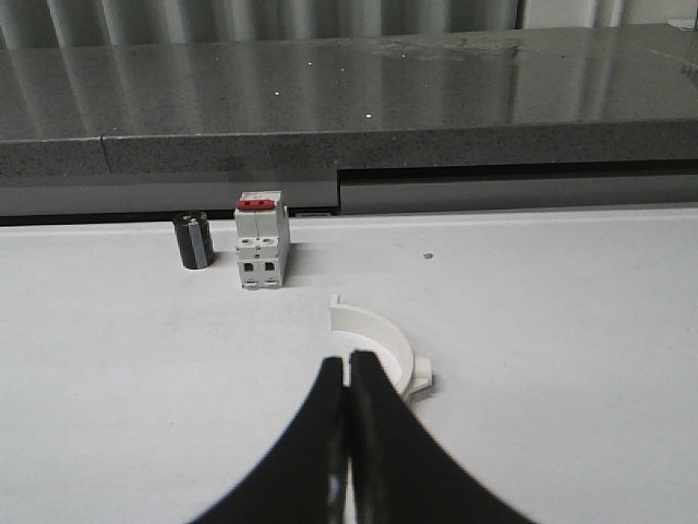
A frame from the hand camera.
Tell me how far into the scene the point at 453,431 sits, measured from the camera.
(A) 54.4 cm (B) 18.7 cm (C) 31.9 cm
C
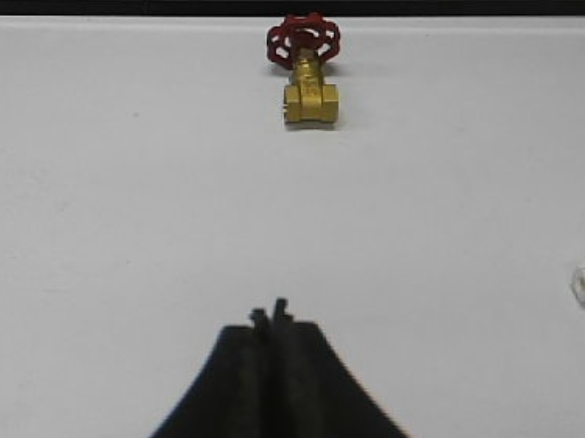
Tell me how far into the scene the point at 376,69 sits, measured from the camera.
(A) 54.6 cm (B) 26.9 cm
A
